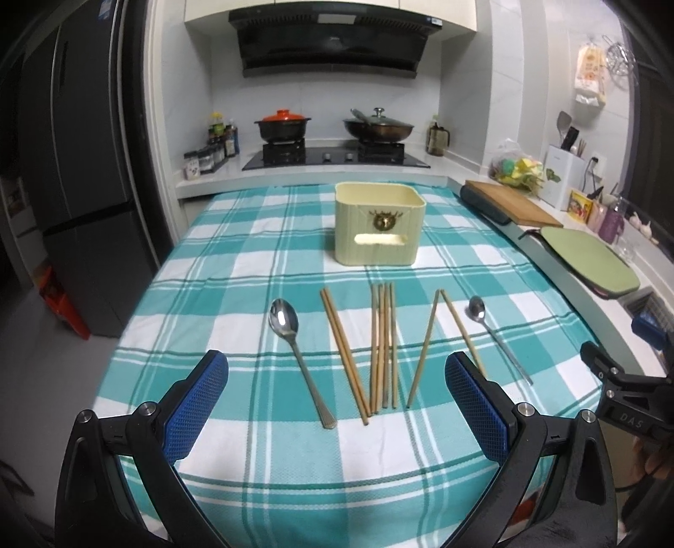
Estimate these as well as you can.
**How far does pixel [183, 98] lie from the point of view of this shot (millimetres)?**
722 millimetres

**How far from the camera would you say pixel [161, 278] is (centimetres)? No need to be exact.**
45 centimetres

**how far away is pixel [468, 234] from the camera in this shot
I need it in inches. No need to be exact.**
24 inches

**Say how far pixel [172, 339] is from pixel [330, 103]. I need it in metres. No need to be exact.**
1.32 metres

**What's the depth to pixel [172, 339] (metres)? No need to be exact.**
0.33 metres

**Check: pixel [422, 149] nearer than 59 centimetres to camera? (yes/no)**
no

